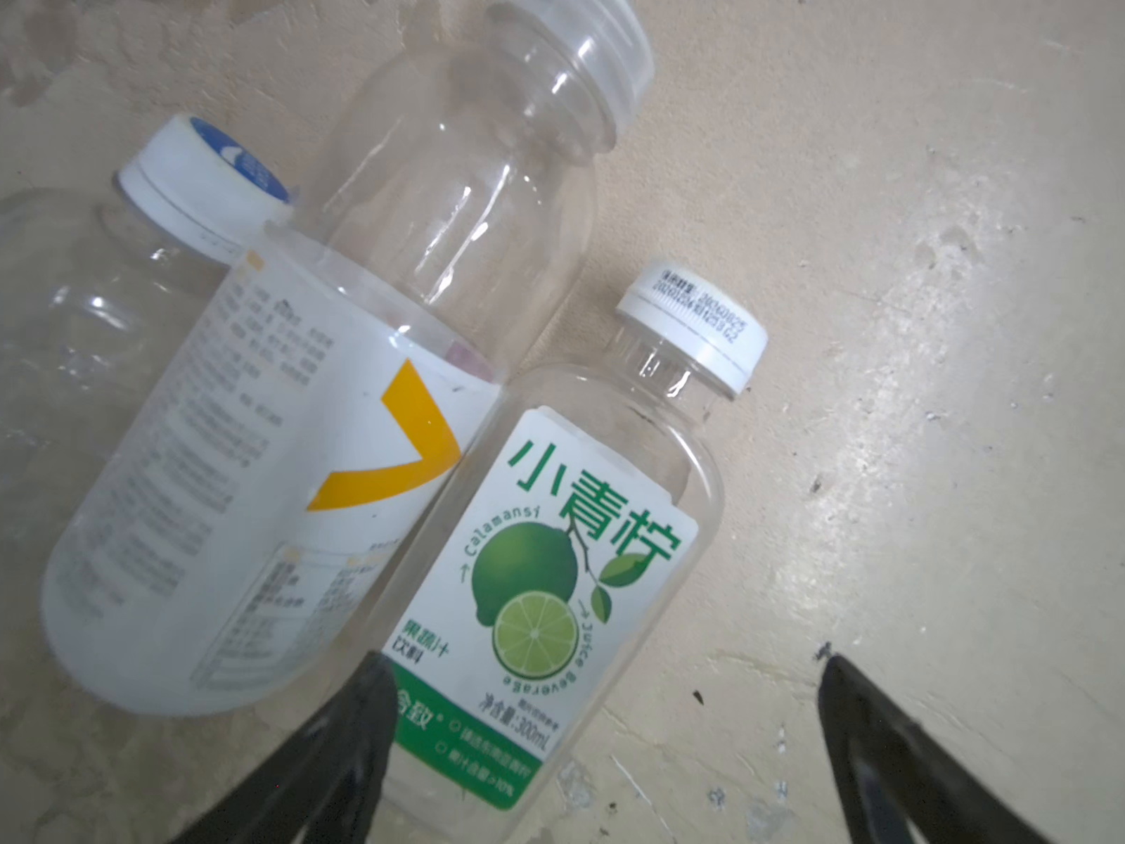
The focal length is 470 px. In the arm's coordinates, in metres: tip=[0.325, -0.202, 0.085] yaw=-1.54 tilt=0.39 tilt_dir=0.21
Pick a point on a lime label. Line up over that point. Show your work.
Lime label: at (579, 556)
Going straight down, the gripper lands at: (620, 606)
Error right in the picture ≈ -0.011 m
Error up in the picture ≈ 0.012 m
Picture right, in the arm's axes = (cos(yaw), sin(yaw)) = (cos(-1.54), sin(-1.54)) = (0.031, -1.000)
Picture up, in the arm's axes = (-sin(yaw), cos(yaw)) = (1.000, 0.031)
Move = error right × picture right + error up × picture up = -0.011 × (0.031, -1.000) + 0.012 × (1.000, 0.031) = (0.012, 0.011) m
Target = tip + move = (0.325, -0.202) + (0.012, 0.011) = (0.337, -0.191) m
Distance to move = √(0.012² + 0.011²) = 0.016 m
Lined up already (within 0.02 m)? 0.016 < 0.02, so yes
